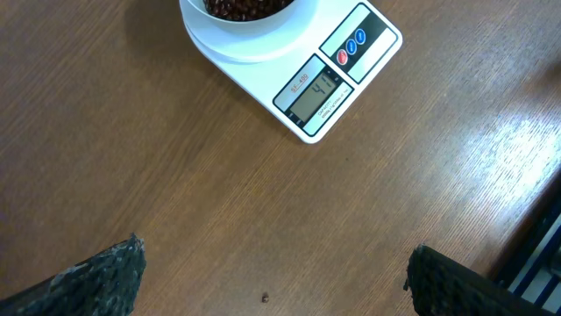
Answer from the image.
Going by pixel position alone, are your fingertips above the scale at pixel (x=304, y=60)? No.
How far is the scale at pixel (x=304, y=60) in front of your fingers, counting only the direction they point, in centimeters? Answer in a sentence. The approach-axis offset between the TCP and the scale at pixel (x=304, y=60) is 23.2 cm.
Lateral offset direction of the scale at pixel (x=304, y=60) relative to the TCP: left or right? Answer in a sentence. To center on the scale at pixel (x=304, y=60), the arm must translate right.
